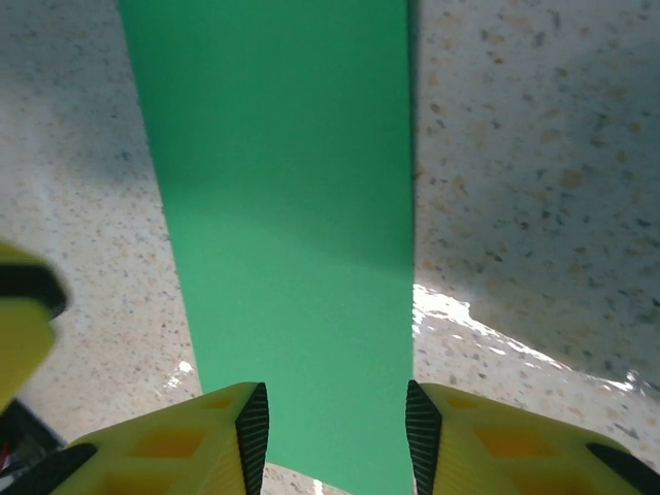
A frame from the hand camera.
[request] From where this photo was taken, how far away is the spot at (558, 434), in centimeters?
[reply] around 6.4 cm
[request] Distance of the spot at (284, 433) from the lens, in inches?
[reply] around 6.7 in
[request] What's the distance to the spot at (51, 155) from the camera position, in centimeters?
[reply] around 20.3 cm
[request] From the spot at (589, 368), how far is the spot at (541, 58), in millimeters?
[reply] around 72 mm
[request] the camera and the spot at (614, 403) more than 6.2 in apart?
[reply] no
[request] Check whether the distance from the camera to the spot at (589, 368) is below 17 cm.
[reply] yes
